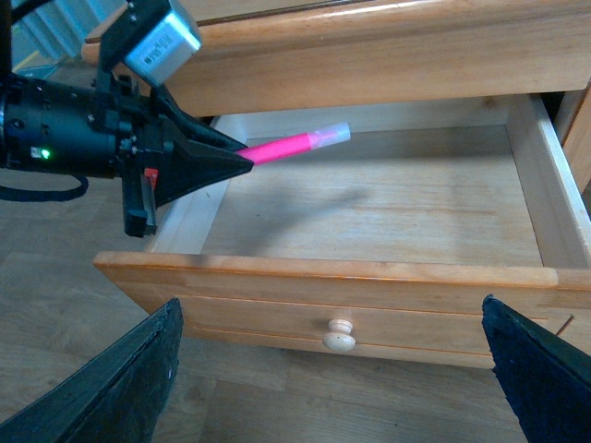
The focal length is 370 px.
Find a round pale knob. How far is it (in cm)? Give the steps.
Pixel: (339, 341)
Edge pixels: (338, 319), (338, 351)
Span in the image = 351 - 319 = 32 px
Actual span ≈ 2.3 cm
Depth = focal length · actual span / span in the image = 370 · 2.3 / 32 = 26.6 cm
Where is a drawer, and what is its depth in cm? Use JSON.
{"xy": [448, 205], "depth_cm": 37.8}
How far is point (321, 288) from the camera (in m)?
0.247
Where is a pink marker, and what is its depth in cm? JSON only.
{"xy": [305, 142], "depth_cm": 30.2}
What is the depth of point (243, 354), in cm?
64.8
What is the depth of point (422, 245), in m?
0.355
